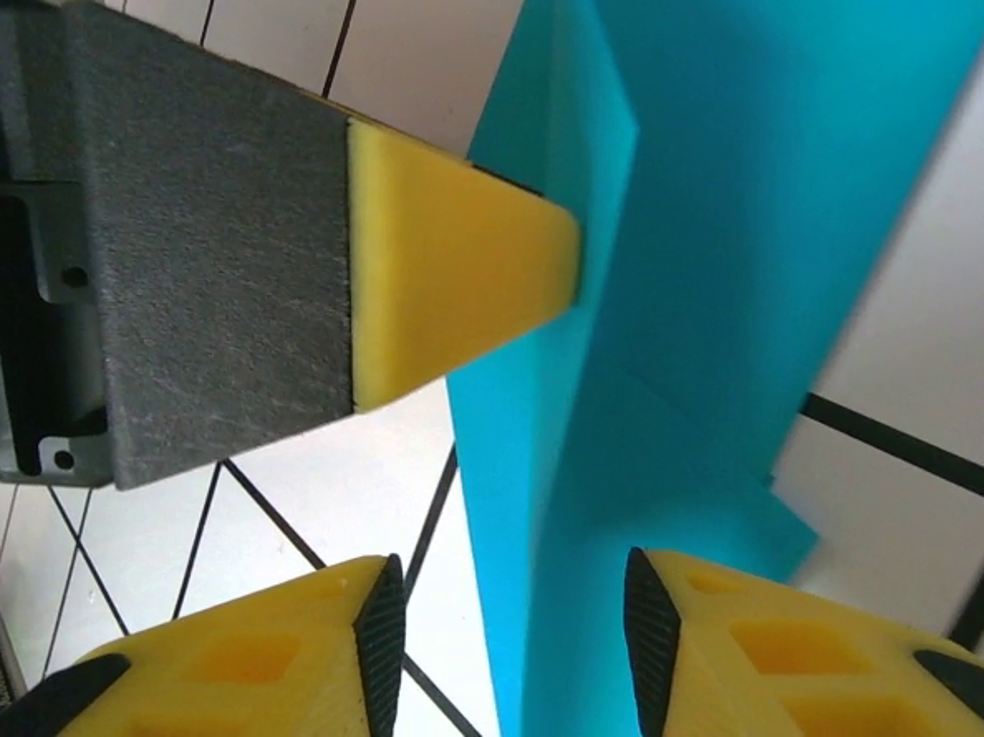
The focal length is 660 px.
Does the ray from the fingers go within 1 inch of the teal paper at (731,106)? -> no
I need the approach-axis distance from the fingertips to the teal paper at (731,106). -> 5.7 centimeters
